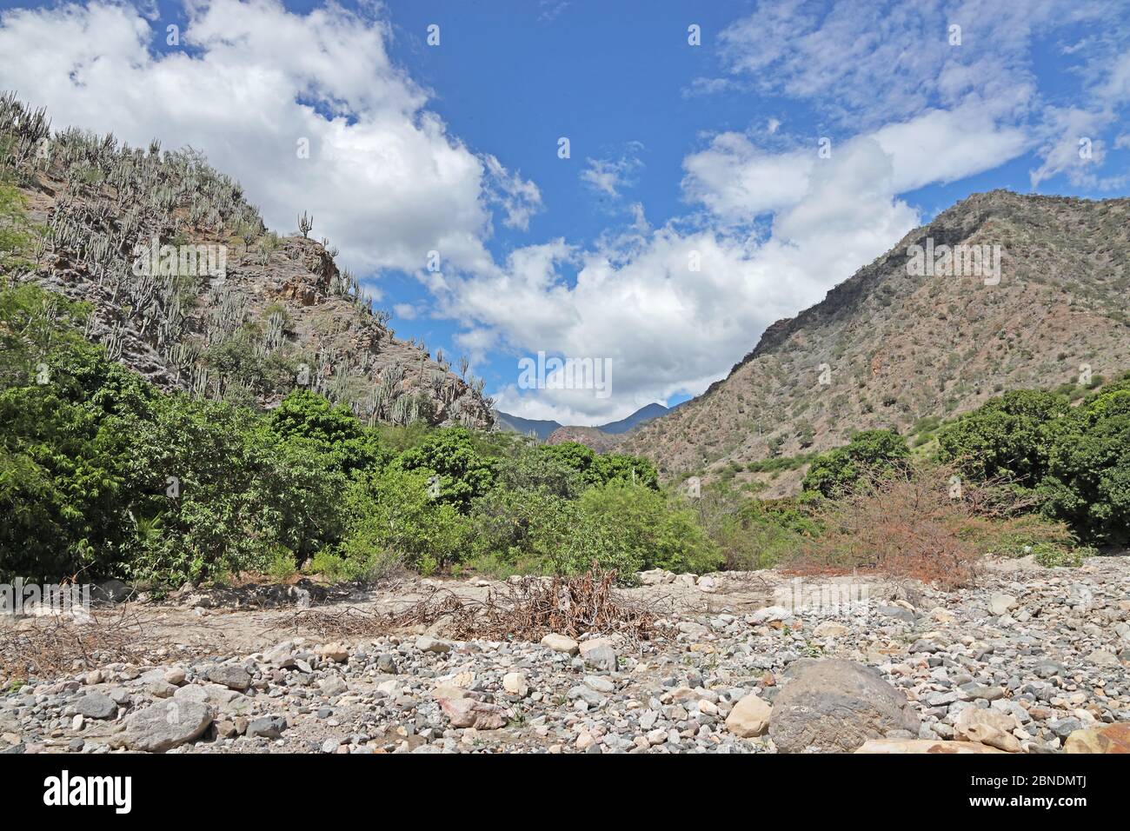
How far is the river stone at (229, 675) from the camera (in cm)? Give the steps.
Edge pixels: (208, 670), (250, 686)
Physical size ≈ 40.6 cm
Size in pixels = √((250 − 208)² + (686 − 670)²) = 45 px
Focal length ≈ 630 px
Depth = focal length × physical size ÷ size in pixels = 630 × 40.6 ÷ 45 = 568.4 cm
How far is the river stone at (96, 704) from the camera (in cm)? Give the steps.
Edge pixels: (74, 705), (118, 708)
Physical size ≈ 34.7 cm
Size in pixels = √((118 − 74)² + (708 − 705)²) = 44 px
Depth = focal length × physical size ÷ size in pixels = 630 × 34.7 ÷ 44 = 496.8 cm
